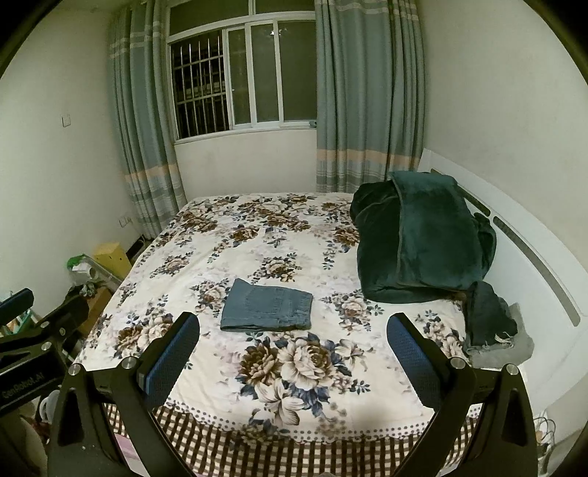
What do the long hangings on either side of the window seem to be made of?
Woven fabric
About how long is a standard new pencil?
A standard new pencil is about 19 centimetres long.
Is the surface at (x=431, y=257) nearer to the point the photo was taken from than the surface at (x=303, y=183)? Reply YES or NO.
YES.
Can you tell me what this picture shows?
A gripper's two black jaws reach over a bed with a floral sheet, where a folded dark garment lies in the middle and a heap of dark green fabric sits to the right, with a curtained window behind.
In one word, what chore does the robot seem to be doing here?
Folding
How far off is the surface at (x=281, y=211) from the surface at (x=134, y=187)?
1.79 m.
